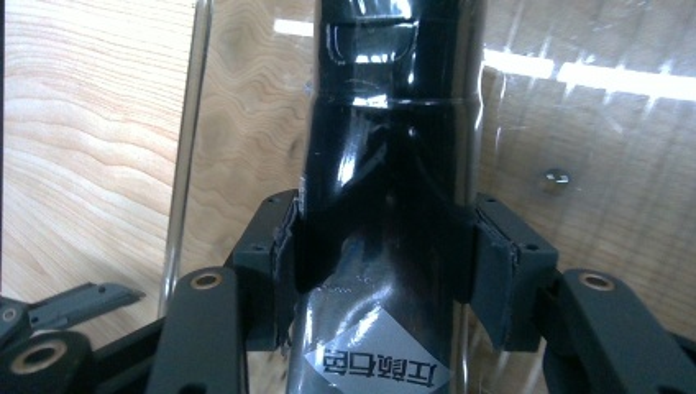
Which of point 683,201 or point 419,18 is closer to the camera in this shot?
point 419,18

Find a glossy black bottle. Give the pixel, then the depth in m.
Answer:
(386,179), 0.074 m

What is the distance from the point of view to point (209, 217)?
0.182m

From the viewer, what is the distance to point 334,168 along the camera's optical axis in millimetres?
76

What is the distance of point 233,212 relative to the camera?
6.85 inches

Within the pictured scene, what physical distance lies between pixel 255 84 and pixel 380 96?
0.103m

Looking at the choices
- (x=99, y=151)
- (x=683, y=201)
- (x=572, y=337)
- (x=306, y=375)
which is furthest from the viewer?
(x=99, y=151)

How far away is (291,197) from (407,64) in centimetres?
4.3

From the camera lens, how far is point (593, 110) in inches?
4.20

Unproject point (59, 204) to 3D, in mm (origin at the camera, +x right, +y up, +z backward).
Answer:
(-198, -5, -244)

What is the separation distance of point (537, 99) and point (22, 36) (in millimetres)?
310

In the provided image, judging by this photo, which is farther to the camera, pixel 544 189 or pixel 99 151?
pixel 99 151

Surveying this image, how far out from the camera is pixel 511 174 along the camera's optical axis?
0.119 metres

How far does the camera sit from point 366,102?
0.072 m

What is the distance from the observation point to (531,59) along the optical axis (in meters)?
0.112

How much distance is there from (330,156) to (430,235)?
0.027 m

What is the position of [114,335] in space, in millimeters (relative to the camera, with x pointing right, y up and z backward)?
(-156, -93, -237)

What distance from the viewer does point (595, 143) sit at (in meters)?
0.108
